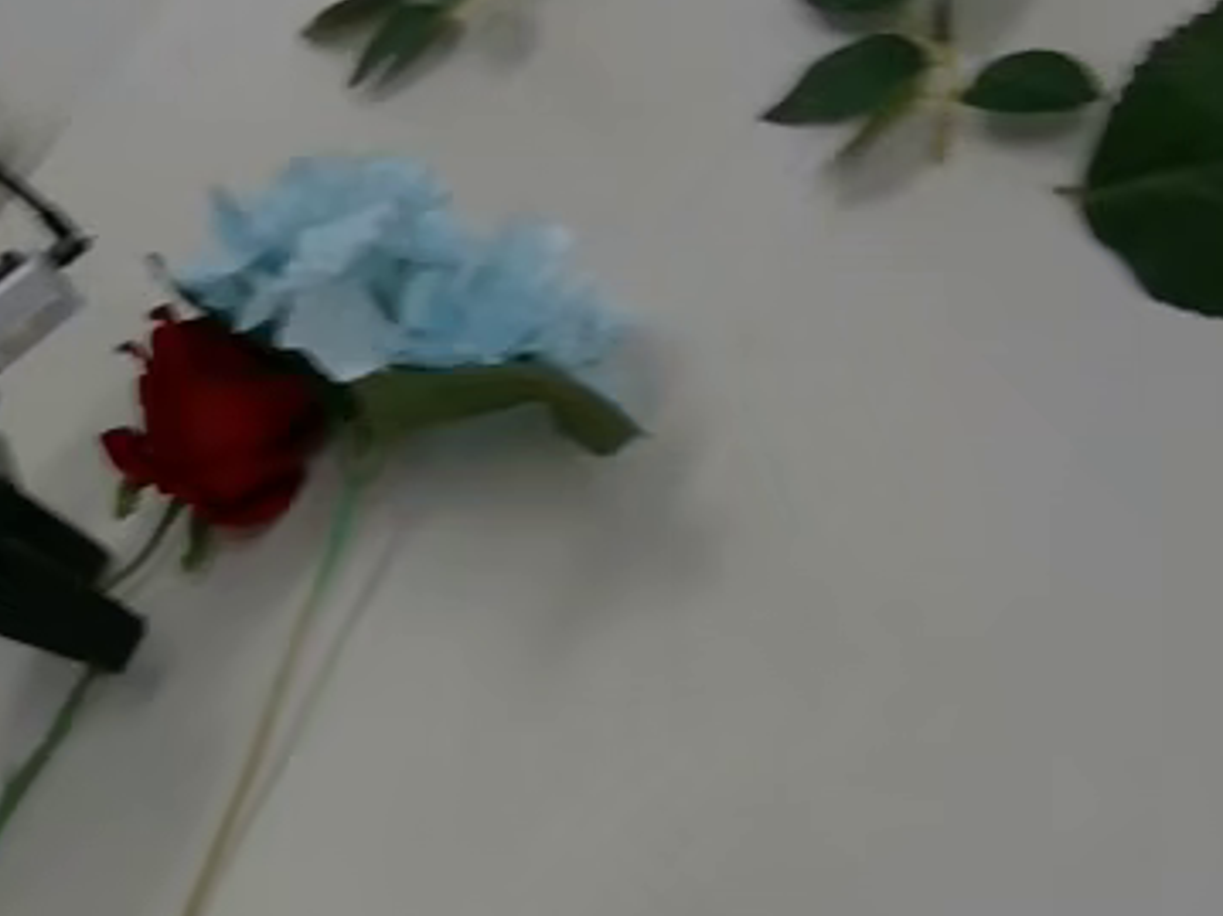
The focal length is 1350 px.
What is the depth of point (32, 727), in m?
0.539
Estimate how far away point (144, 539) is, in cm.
55.6
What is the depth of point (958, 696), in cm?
35.4
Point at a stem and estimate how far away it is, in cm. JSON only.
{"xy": [342, 526], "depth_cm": 50.0}
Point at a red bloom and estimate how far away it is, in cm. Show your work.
Location: (223, 427)
Edge pixels: (141, 386), (304, 472)
Span in the image = √((304 − 141)² + (472 − 386)²) = 184 px
Real span ≈ 6.8 cm
Distance = focal length × real span / span in the image = 1350 × 6.8 / 184 = 49.9 cm
